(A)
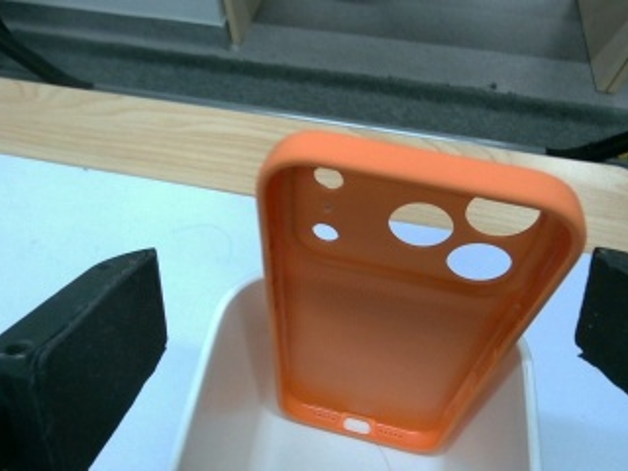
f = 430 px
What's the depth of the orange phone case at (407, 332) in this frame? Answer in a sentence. Along the camera's viewing axis, the orange phone case at (407, 332) is 5.4 in out.
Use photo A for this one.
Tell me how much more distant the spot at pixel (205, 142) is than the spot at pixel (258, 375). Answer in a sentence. The difference in camera distance, the spot at pixel (205, 142) minus the spot at pixel (258, 375), is 6.0 in.
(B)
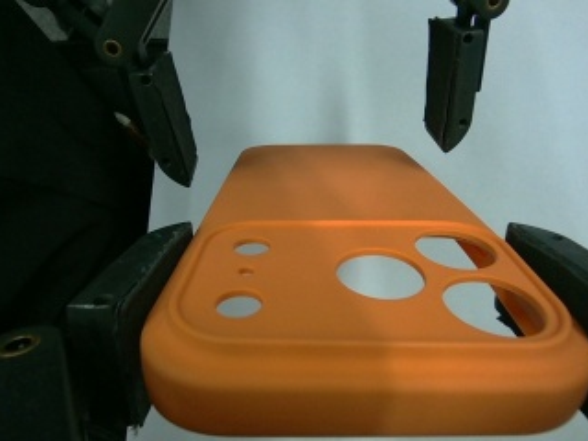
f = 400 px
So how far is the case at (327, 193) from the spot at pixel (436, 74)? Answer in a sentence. The case at (327, 193) and the spot at pixel (436, 74) sit about 2.8 in from each other.
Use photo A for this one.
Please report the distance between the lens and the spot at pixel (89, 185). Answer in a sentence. The distance between the lens and the spot at pixel (89, 185) is 11.4 in.
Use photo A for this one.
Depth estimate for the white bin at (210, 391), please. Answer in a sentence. The white bin at (210, 391) is at a depth of 5.2 in.
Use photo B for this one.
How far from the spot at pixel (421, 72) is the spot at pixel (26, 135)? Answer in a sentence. The distance from the spot at pixel (26, 135) to the spot at pixel (421, 72) is 10.2 in.
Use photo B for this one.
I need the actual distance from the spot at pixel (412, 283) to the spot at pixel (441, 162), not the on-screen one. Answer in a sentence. Taking depth into account, the spot at pixel (412, 283) and the spot at pixel (441, 162) are 3.2 in apart.
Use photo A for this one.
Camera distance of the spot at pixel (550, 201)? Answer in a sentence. The photo places the spot at pixel (550, 201) at a depth of 3.4 in.
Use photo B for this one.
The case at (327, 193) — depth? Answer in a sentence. Measured from the camera, the case at (327, 193) is 4.1 in away.
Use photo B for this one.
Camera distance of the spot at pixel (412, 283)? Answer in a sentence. The spot at pixel (412, 283) appears at a camera distance of 8.9 in.
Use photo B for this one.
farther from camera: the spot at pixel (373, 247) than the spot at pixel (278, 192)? No
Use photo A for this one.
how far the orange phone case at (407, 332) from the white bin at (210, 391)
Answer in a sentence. The white bin at (210, 391) lies at a distance from the orange phone case at (407, 332) of about 2.5 in.
